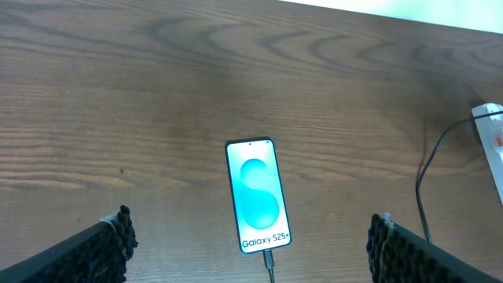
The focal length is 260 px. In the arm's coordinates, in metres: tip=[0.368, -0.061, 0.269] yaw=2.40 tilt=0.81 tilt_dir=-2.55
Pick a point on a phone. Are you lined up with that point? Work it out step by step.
Phone: at (262, 224)
Spot straight below the gripper: (204, 228)
Gap right in the image ~ 0.082 m
Gap up in the image ~ 0.006 m
Image right, in the arm's axes = (cos(yaw), sin(yaw)) = (cos(2.40), sin(2.40)) = (-0.737, 0.675)
Image up, in the arm's axes = (-sin(yaw), cos(yaw)) = (-0.675, -0.737)
Move = gap right * image right + gap up * image up = 0.082 * (-0.737, 0.675) + 0.006 * (-0.675, -0.737) = (-0.064, 0.051) m
New position = tip + move = (0.368, -0.061) + (-0.064, 0.051) = (0.304, -0.010) m
Distance to move = sqrt((-0.064)**2 + 0.051**2) = 0.082 m
Lined up (within 0.02 m)? 0.082 >= 0.02, so no
